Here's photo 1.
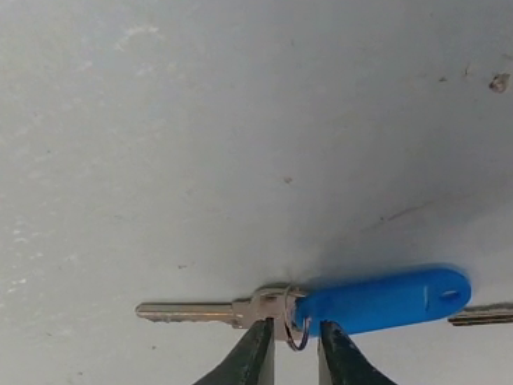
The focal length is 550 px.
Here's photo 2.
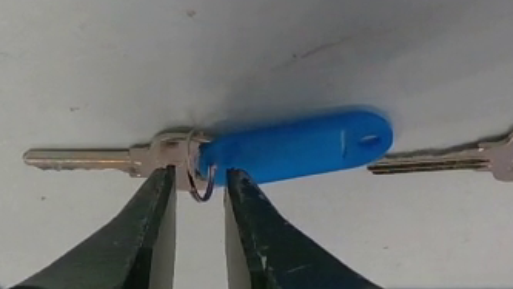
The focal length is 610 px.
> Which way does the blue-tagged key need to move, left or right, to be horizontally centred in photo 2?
Left
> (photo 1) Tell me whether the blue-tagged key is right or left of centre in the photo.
Right
